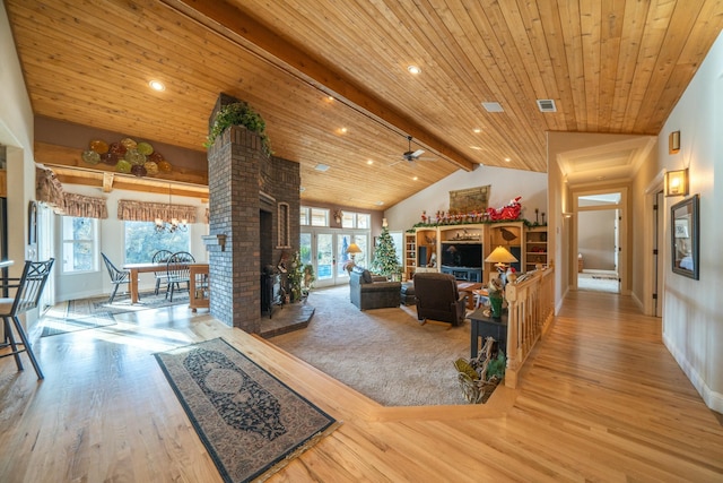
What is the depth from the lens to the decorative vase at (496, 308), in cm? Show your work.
Edges: (495, 293), (497, 319)
True size across the view ≈ 26.7 cm
Apparent size = √((497 − 495)² + (319 − 293)²) = 26 px
Focal length ≈ 280 px
Depth = focal length × true size / apparent size = 280 × 26.7 / 26 = 287.5 cm
